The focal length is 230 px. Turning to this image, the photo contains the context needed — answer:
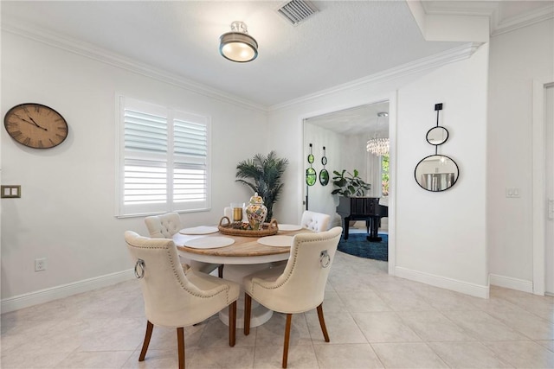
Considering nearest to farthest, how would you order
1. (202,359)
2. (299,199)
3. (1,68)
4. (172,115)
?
(202,359), (1,68), (172,115), (299,199)

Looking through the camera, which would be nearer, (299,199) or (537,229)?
(537,229)

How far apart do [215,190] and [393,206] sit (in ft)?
9.31

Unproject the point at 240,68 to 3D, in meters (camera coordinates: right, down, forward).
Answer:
(-0.51, -1.61, 3.17)

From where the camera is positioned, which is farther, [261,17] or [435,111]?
[435,111]

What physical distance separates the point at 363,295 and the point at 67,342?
2.75 metres

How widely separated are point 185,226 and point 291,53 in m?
2.91

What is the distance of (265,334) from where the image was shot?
191 cm

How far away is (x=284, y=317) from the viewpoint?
2.17m

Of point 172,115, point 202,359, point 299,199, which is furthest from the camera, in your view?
point 299,199

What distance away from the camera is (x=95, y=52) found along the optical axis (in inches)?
106

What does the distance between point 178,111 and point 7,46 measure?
1711 millimetres

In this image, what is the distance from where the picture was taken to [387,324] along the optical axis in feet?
6.72

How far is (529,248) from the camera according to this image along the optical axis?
2.62m

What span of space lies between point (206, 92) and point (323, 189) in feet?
12.8

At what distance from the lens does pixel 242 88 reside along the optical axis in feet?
12.6

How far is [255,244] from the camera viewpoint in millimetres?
1868

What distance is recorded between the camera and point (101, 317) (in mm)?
2137

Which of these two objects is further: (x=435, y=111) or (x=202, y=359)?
(x=435, y=111)

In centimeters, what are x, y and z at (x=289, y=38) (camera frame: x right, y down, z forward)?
(14, -161, 251)

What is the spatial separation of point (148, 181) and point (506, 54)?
4822 millimetres

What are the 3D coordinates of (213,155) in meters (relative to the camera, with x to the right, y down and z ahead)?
(-1.10, -0.51, 3.96)

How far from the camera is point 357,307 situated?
235cm
